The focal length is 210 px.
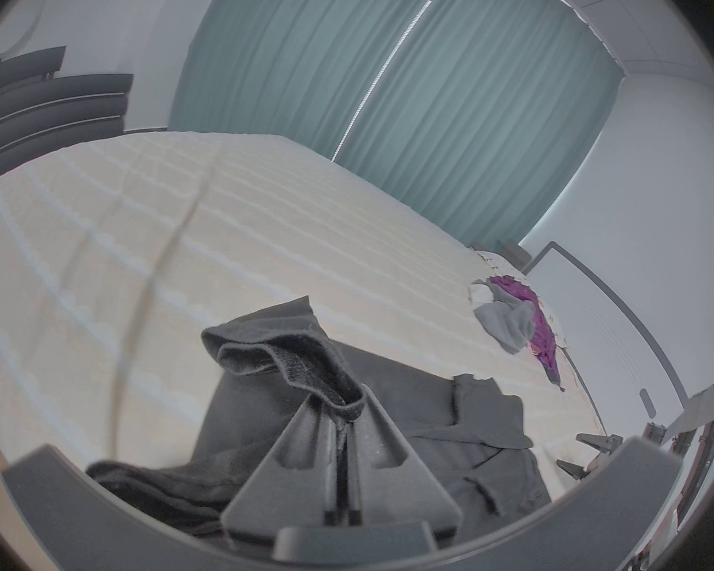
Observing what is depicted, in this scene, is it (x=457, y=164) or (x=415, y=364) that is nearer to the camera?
(x=415, y=364)

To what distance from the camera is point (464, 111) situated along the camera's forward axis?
42.90 inches

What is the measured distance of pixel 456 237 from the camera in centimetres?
166.6

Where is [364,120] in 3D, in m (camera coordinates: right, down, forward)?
(0.067, -1.113, 1.208)

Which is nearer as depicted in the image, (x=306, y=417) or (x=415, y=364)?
(x=306, y=417)

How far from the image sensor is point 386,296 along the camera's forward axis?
34.9 cm

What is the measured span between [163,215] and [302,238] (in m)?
0.21

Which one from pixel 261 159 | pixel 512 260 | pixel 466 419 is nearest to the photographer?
pixel 466 419

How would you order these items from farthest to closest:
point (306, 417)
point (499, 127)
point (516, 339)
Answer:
point (499, 127) > point (516, 339) > point (306, 417)

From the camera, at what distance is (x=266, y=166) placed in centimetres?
51.9

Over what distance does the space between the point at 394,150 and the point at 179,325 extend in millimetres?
1580

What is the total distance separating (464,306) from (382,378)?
385mm

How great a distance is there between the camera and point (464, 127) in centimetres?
115.2

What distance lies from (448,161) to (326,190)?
3.891 ft

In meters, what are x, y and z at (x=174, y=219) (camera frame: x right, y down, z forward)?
(-0.233, -0.084, 0.207)

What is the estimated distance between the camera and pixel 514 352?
18.51 inches

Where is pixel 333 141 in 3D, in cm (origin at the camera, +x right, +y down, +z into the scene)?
(-15.4, -101.8, 130.2)

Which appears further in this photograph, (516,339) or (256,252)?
(516,339)

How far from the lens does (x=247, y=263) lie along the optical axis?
23.5cm

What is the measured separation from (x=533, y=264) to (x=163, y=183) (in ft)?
6.54

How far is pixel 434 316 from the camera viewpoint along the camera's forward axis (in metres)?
0.39

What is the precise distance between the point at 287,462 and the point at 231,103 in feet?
6.67

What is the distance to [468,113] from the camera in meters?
1.09
